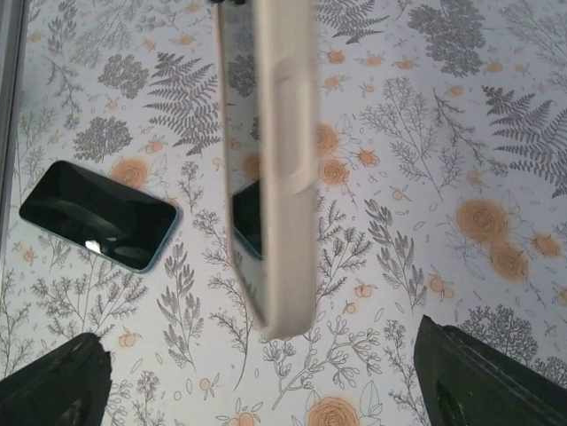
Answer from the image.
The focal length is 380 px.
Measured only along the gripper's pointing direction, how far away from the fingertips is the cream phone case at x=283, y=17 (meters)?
0.013

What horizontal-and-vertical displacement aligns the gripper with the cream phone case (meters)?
0.002 right; 0.075 up

